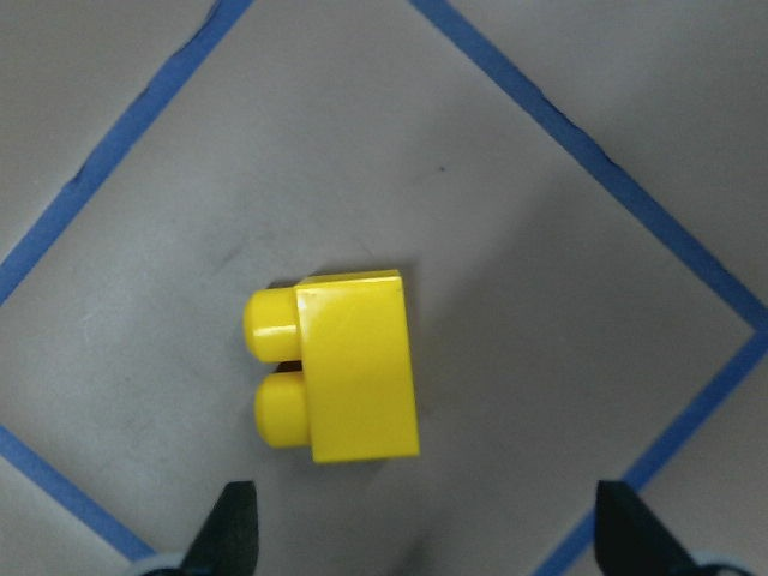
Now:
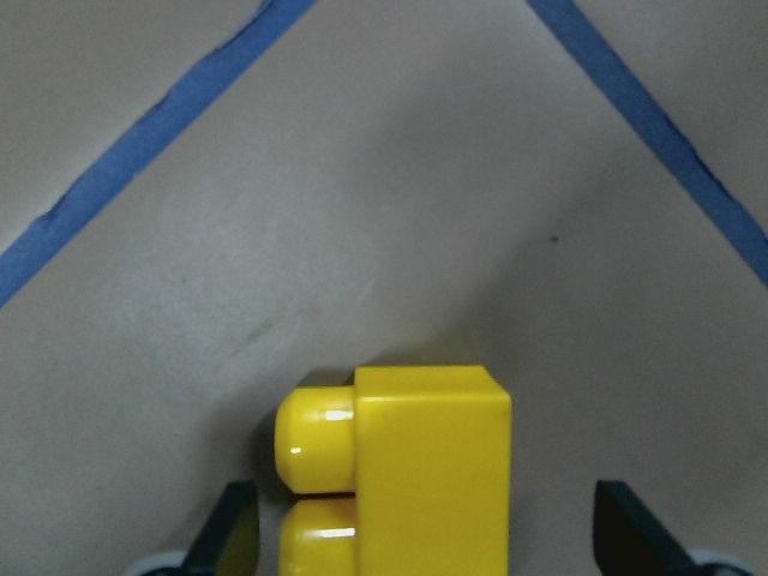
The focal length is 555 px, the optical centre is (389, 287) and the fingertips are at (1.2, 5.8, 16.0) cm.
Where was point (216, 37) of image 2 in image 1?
[179, 41]
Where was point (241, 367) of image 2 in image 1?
[220, 283]
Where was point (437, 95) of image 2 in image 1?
[344, 68]
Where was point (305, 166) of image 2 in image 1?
[253, 129]
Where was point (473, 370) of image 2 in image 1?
[388, 270]
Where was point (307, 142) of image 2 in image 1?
[253, 111]
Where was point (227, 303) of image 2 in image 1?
[206, 235]
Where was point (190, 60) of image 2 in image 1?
[162, 59]
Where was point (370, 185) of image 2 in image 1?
[301, 139]
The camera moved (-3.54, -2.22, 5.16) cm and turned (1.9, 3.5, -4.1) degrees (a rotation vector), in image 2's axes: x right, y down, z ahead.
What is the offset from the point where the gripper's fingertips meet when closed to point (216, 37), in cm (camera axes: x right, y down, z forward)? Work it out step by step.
In image 1: (179, 41)
Lens distortion: small
Without the rotation = (179, 41) rotated by (-1.9, -3.5, 4.1) degrees = (161, 41)
Shift in x = 161 - 216 = -55 px
Pixels from centre = 161 - 389 = -228 px
Depth = (focal length * move right - pixels from centre * move ahead) / shift = (555 * (-3.54) - (-228) * 5.16) / (-55) = (-1964.7 - (-1176.48)) / (-55) = -788.22 / (-55) = 14.3 cm
Right of the camera = (x - centre x) * depth / focal length = (216 - 389) * 14.3 / 555 = -4.5 cm
Down from the camera = (y - centre y) * depth / focal length = (37 - 287) * 14.3 / 555 = -6.4 cm
From the fingertips = (right, down, depth) - fingertips = (-4.5, -6.4, 14.3) - (1.2, 5.8, 16.0) = (-5.7, -12.2, -1.7) cm
Is that point where the fingertips would close? no
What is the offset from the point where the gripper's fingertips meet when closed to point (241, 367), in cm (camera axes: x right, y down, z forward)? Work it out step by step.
In image 1: (220, 283)
Lens distortion: small
Without the rotation = (220, 283) rotated by (-1.9, -3.5, 4.1) degrees = (182, 288)
Shift in y = 288 - 367 = -79 px
Pixels from centre = 288 - 287 = 1 px
Depth = (focal length * move down - pixels from centre * move ahead) / shift = (555 * (-2.22) - 1 * 5.16) / (-79) = (-1232.1 - 5.16) / (-79) = -1237.26 / (-79) = 15.7 cm
Right of the camera = (x - centre x) * depth / focal length = (241 - 389) * 15.7 / 555 = -4.2 cm
Down from the camera = (y - centre y) * depth / focal length = (367 - 287) * 15.7 / 555 = 2.3 cm
From the fingertips = (right, down, depth) - fingertips = (-4.2, 2.3, 15.7) - (1.2, 5.8, 16.0) = (-5.4, -3.5, -0.3) cm
Is that point where the fingertips would close? no
